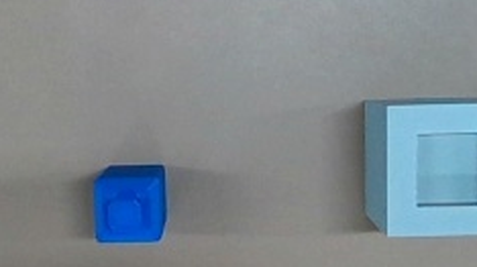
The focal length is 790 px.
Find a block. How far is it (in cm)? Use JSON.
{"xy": [443, 159], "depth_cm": 53.5}
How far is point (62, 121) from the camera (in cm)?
61.2
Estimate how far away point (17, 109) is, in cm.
61.2
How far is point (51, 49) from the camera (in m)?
0.608
